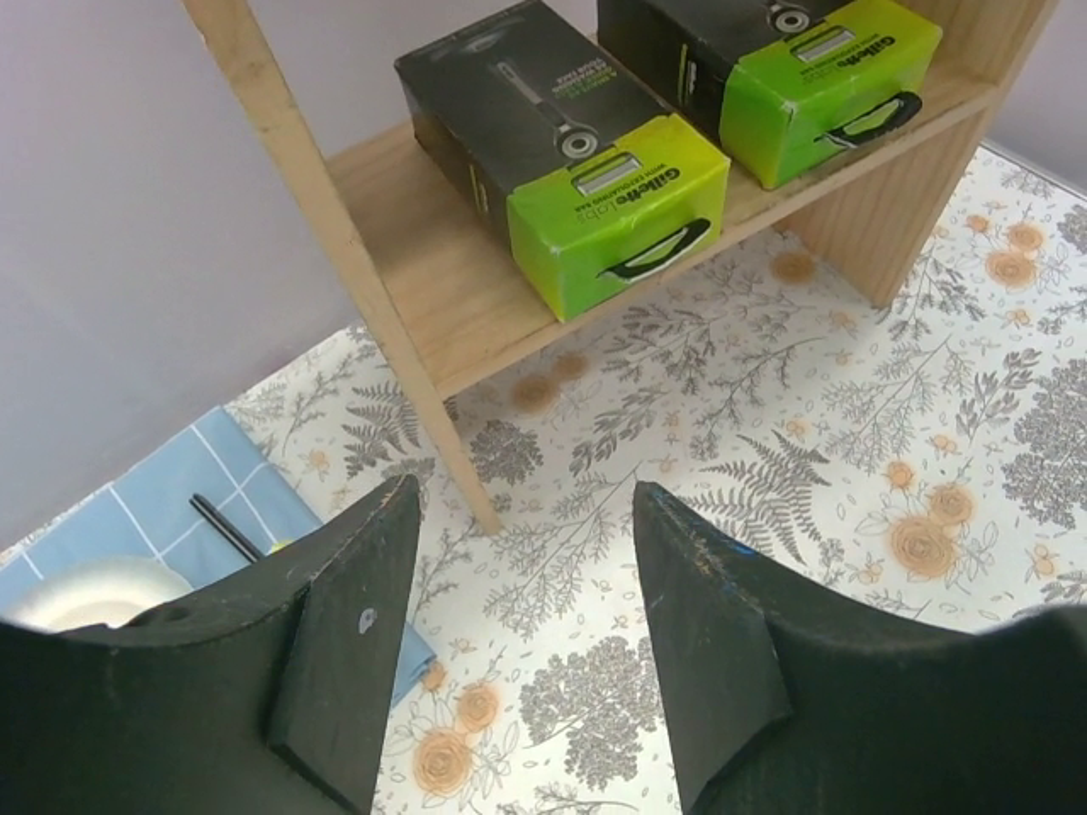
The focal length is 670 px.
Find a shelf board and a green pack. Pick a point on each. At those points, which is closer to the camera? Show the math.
Shelf board: at (473, 314), depth: about 35.0 cm
Green pack: at (595, 179), depth: about 31.6 cm
Depths: 31.6 < 35.0
Answer: green pack
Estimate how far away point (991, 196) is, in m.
0.614
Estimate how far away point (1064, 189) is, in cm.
60.8
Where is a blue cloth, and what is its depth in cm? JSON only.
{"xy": [141, 517], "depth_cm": 55.6}
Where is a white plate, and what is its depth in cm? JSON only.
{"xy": [104, 593], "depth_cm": 49.6}
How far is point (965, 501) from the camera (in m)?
0.482
